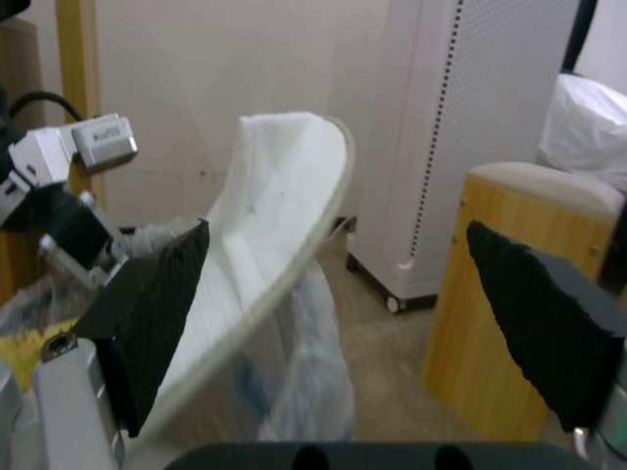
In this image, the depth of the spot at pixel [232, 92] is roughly 113.5 centimeters.
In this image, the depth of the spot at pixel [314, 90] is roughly 127.0 centimeters.
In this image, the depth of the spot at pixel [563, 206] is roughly 52.5 centimeters.
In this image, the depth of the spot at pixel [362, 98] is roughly 139.3 centimeters.
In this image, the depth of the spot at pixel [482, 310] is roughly 63.8 centimeters.
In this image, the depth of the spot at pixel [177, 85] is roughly 106.1 centimeters.
